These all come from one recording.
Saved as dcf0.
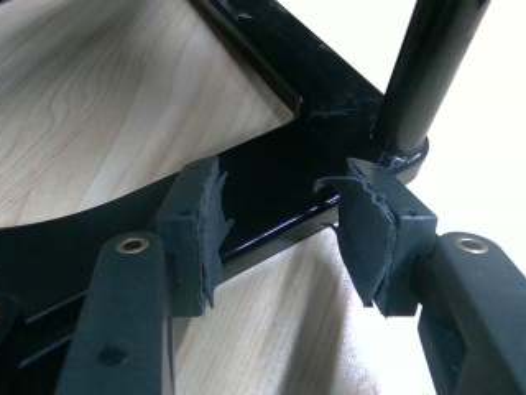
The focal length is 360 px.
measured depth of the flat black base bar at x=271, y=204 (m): 0.102
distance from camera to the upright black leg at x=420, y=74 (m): 0.091
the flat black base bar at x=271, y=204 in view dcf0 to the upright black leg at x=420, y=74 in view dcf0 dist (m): 0.051
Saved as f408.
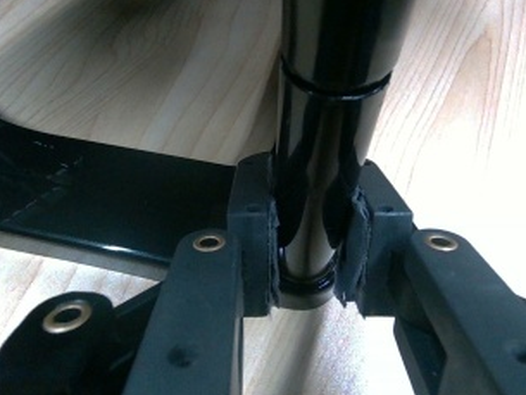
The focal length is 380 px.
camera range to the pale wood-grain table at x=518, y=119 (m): 0.153
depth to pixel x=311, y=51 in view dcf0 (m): 0.157
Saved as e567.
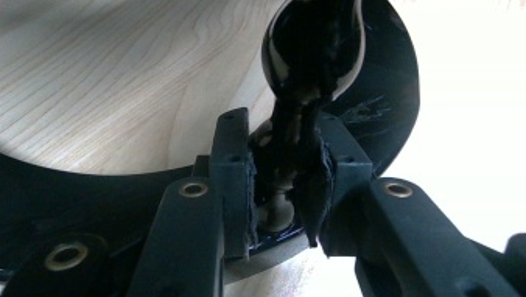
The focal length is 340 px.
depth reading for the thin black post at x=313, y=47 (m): 0.067
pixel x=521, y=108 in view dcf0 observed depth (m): 0.150
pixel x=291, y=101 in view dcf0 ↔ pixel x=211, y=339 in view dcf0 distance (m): 0.095
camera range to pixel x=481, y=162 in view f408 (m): 0.140
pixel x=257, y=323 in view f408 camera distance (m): 0.106
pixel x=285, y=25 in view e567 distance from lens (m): 0.068
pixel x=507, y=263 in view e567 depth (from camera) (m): 0.063
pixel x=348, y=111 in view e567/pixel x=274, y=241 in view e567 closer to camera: pixel x=274, y=241 in view e567
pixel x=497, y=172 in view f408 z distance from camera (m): 0.138
